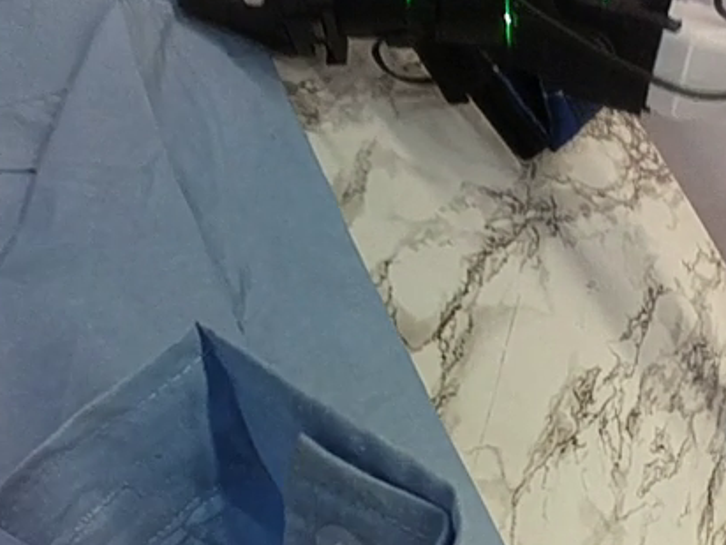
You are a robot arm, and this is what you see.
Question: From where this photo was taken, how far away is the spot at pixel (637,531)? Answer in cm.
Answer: 36.3

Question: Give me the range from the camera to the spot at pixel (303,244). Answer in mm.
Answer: 324

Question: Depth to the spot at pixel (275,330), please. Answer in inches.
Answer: 11.7

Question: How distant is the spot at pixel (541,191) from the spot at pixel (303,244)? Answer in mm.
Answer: 217

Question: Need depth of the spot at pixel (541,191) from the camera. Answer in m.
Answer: 0.448

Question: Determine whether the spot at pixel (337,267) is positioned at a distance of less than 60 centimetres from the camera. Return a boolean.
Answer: True

